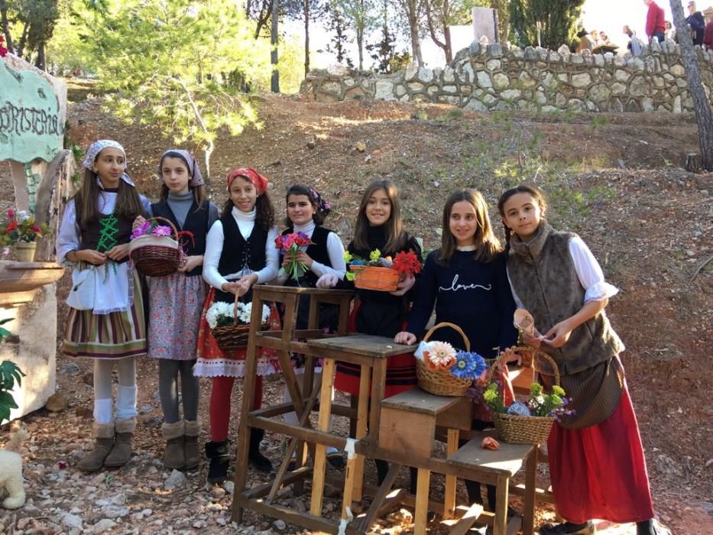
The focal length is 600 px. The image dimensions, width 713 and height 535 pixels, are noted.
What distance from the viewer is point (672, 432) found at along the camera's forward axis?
13.8ft

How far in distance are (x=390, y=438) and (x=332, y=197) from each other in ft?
15.0

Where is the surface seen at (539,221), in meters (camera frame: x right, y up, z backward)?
(0.85, 0.22, -2.82)

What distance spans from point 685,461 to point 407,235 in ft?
8.19

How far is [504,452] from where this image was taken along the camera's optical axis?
248cm

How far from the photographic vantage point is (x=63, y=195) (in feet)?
13.8

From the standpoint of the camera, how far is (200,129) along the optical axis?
7.85 meters

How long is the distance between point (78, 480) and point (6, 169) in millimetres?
6251

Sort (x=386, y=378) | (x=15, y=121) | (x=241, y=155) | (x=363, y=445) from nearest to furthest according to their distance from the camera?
(x=363, y=445) < (x=386, y=378) < (x=15, y=121) < (x=241, y=155)

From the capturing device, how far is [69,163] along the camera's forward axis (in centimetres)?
425

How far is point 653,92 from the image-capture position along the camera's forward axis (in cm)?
1190

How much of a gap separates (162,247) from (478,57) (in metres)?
10.1

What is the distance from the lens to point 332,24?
18.6 metres

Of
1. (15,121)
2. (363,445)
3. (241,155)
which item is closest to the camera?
(363,445)

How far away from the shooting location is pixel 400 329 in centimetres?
329

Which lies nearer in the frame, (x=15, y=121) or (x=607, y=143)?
(x=15, y=121)

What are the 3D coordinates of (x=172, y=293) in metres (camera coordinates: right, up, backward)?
(-1.04, -0.14, -3.42)

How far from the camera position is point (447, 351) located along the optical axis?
2.58 meters

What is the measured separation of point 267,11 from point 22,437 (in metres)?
16.0

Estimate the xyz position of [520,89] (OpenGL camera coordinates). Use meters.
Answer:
(3.13, 3.41, -11.59)

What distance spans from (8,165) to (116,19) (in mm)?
2690

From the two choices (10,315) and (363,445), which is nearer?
(363,445)

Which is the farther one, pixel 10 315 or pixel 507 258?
pixel 10 315
